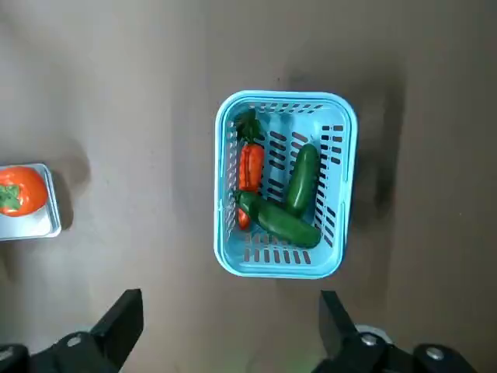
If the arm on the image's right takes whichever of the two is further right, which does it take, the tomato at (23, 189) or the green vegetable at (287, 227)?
The green vegetable
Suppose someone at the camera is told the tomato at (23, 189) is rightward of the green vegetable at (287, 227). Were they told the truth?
No
